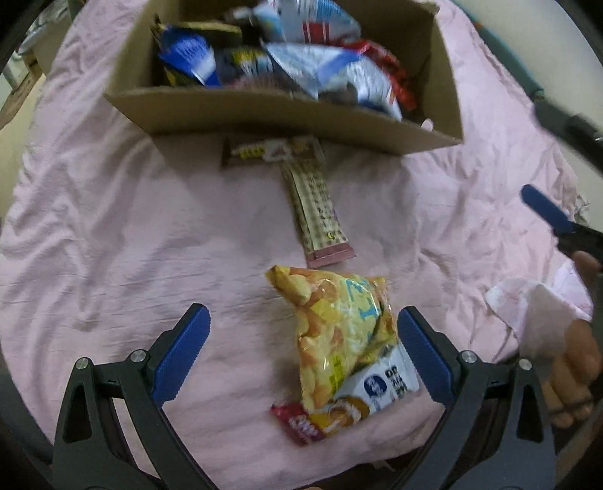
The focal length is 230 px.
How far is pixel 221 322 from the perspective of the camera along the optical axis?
0.147m

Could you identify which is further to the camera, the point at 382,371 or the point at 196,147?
the point at 196,147

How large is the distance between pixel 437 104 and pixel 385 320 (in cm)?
21.1

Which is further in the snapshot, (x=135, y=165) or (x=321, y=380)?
(x=135, y=165)

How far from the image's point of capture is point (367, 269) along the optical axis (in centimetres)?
18.8

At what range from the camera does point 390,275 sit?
0.629 feet

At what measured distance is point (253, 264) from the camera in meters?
0.164

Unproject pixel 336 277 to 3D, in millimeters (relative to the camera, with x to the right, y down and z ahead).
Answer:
(20, 21, 137)

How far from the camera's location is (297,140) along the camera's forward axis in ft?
0.595

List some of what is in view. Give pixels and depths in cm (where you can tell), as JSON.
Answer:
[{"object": "long checked stick pack", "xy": [319, 211], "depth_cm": 18.3}, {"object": "yellow chip bag", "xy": [347, 347], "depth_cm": 12.2}, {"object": "white crumpled cloth", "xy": [535, 313]}, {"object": "small brown snack bar", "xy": [270, 151], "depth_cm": 17.5}, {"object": "cardboard box", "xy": [286, 113], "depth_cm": 14.3}]

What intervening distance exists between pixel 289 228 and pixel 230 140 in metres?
0.090

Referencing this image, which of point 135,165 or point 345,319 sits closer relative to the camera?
point 345,319

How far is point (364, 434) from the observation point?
0.142m

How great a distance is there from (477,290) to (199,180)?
0.309 meters

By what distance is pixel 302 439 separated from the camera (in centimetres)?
11.9

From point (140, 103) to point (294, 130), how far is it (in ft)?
0.410

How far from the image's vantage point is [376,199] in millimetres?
206

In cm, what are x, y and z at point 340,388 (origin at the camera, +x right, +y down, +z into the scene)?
(2.3, 8.9, 12.0)
